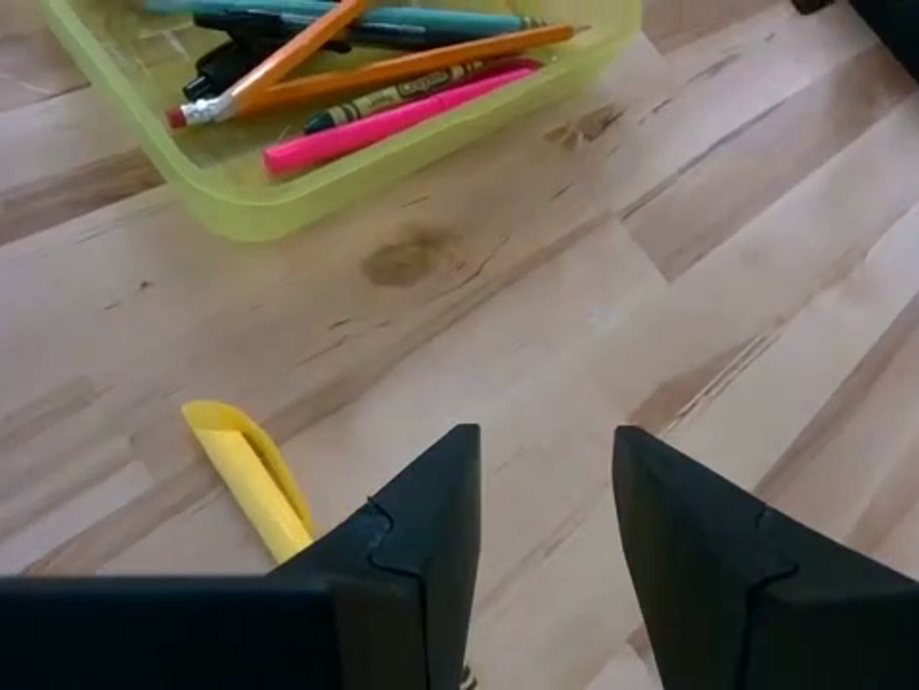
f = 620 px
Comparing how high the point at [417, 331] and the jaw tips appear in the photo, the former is higher.
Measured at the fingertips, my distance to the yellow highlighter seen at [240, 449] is 4.5 inches.
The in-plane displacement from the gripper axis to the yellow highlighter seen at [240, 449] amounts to 3.4 inches left and 1.4 inches down.
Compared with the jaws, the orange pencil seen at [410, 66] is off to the left.
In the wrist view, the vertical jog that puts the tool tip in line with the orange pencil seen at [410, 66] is 3.1 inches up.
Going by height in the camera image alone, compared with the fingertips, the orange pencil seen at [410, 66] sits higher.
